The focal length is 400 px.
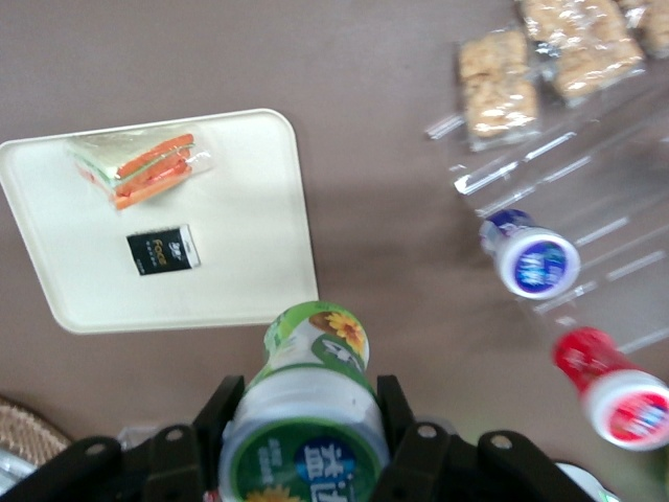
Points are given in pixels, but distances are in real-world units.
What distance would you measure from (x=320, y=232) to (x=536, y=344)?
0.32 meters

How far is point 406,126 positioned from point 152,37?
297mm

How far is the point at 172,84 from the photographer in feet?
1.49

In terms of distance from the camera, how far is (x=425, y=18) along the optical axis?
41.0 centimetres

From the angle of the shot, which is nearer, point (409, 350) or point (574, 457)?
point (409, 350)

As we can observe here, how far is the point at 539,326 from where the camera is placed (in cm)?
51.4

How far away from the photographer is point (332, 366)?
138mm

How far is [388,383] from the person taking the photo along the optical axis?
138 millimetres

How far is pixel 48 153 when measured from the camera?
1.627 ft

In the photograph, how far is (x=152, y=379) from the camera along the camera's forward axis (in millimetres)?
603

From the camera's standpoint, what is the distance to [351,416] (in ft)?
0.39

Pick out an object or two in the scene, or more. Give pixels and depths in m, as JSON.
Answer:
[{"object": "green gum", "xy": [307, 417], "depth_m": 0.116}]

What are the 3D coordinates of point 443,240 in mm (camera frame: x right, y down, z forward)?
(126, -14, 487)

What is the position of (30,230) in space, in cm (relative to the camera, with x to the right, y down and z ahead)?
(-41.3, -2.8, 53.4)

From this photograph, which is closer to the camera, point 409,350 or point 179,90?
point 179,90

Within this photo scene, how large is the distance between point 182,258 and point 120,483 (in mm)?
425

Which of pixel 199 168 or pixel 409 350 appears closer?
pixel 199 168

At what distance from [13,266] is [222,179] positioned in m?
0.34
